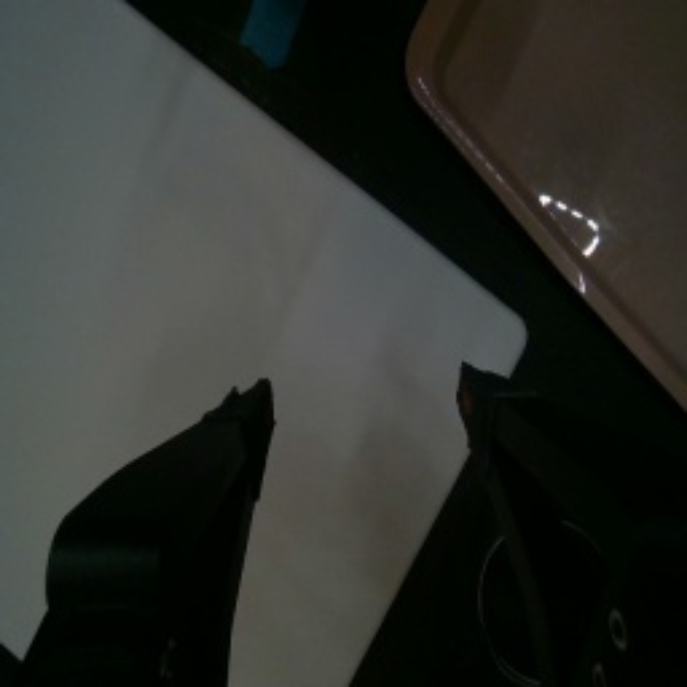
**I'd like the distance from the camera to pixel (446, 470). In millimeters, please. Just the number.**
201

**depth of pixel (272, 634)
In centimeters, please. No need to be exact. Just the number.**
22

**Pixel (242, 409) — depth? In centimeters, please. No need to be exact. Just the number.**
12

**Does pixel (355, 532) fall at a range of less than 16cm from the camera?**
No

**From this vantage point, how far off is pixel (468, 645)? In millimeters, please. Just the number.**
207

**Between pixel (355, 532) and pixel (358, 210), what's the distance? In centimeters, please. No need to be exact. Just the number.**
12

